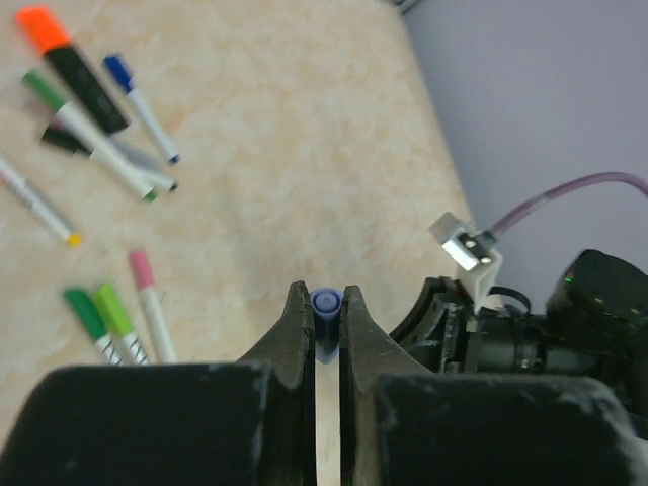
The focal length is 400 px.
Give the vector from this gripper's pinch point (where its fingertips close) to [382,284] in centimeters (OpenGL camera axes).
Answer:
(7.0, -3.5, -37.8)

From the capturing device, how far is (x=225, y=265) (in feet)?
1.24

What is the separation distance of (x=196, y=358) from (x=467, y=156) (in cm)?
64.8

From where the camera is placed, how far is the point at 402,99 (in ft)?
2.26

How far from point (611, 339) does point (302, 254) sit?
291 millimetres

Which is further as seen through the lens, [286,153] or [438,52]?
[438,52]

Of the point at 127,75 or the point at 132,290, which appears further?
the point at 127,75

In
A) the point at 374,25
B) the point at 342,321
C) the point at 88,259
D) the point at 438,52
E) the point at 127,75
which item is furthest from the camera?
the point at 438,52

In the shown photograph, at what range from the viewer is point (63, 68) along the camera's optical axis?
0.31 metres

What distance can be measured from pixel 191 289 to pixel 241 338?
66mm

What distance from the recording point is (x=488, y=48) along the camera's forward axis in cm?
72.2

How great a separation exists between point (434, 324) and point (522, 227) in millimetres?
520

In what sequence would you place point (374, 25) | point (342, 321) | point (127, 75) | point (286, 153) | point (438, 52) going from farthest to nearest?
point (438, 52)
point (374, 25)
point (286, 153)
point (127, 75)
point (342, 321)

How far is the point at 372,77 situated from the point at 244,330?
1.536ft

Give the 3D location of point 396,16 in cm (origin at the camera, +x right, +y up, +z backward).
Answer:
(13.0, 44.0, -76.1)

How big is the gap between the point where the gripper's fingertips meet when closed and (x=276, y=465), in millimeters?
105

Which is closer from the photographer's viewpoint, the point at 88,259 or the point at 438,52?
the point at 88,259

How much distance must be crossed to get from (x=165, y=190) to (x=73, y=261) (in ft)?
0.32

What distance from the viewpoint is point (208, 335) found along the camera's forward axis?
13.74 inches

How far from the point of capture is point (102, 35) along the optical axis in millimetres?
353

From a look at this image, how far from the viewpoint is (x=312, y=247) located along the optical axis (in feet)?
1.50

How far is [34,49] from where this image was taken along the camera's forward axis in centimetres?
31.2

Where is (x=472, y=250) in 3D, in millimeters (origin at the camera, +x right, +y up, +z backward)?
(109, -5, -300)

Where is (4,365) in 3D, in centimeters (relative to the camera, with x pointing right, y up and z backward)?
(-21.0, -7.8, -25.3)

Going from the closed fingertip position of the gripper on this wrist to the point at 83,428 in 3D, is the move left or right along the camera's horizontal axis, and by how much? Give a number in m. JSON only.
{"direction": "left", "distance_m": 0.021}

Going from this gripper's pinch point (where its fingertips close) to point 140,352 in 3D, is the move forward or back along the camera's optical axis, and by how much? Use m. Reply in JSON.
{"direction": "forward", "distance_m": 0.151}

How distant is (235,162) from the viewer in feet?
1.36
